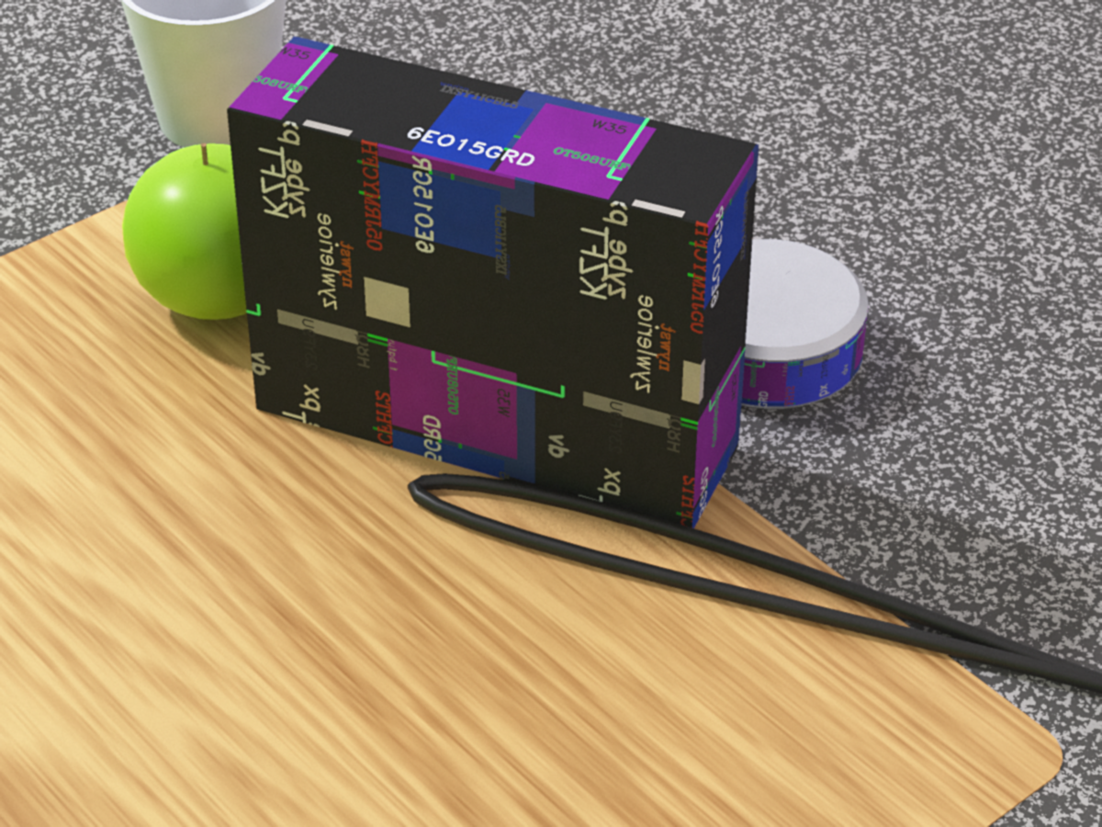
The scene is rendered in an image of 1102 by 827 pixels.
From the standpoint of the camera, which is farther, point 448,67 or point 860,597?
point 448,67

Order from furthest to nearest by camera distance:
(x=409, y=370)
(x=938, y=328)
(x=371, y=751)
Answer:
(x=938, y=328) > (x=409, y=370) > (x=371, y=751)

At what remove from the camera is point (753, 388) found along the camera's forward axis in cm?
107.6

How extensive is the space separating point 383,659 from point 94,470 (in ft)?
0.551

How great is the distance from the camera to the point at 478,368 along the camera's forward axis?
101.7cm

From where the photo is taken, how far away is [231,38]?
1185mm

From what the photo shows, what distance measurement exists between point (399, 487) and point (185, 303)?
0.448ft

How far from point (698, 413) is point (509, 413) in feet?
0.282

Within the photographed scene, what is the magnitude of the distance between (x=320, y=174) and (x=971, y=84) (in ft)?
1.422

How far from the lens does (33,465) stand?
105.8 centimetres

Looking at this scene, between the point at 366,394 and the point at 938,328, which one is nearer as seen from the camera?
the point at 366,394

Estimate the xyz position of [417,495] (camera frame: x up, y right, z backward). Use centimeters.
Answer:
(-3.4, -5.5, -103.5)

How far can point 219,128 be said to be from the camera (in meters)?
1.225

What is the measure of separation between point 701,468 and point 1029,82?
1.251ft

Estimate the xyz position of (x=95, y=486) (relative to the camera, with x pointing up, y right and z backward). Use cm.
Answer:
(-3.1, -19.1, -104.8)

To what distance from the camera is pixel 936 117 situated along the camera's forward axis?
126.0 cm

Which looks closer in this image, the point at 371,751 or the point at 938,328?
the point at 371,751

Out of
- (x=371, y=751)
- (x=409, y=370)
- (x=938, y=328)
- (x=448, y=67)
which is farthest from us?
(x=448, y=67)

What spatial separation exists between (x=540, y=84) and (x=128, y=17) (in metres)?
0.215

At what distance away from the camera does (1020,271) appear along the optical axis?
1.163 metres

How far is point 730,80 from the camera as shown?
128.5 cm

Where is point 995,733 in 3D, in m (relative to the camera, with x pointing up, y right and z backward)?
(-0.121, 0.168, -0.944)

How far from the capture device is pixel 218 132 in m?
1.227
